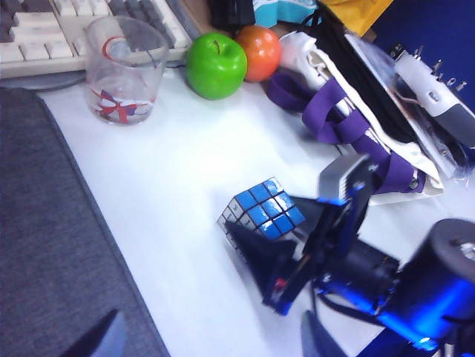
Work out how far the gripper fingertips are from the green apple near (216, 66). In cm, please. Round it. 37 cm
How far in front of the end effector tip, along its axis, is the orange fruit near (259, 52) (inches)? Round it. 17 in
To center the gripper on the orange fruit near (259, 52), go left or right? right
